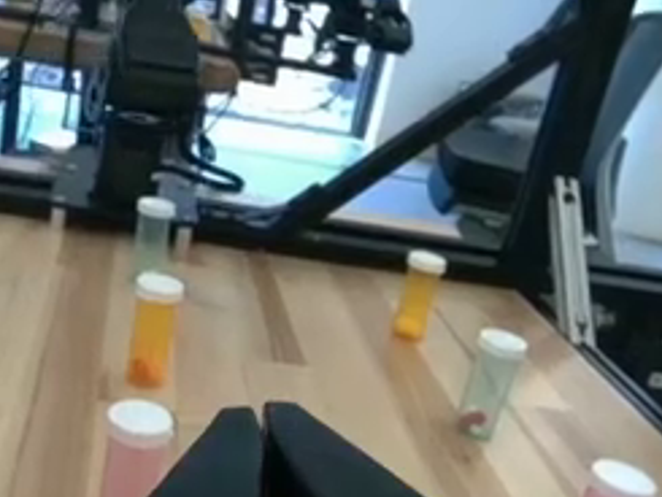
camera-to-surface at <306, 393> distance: 53.5 cm.
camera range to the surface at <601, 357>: 70.4 cm.
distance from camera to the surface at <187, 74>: 71.2 cm.
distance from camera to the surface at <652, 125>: 426.2 cm.
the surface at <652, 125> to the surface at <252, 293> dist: 392.2 cm.
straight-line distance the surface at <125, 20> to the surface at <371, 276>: 29.8 cm.
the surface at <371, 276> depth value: 77.4 cm.
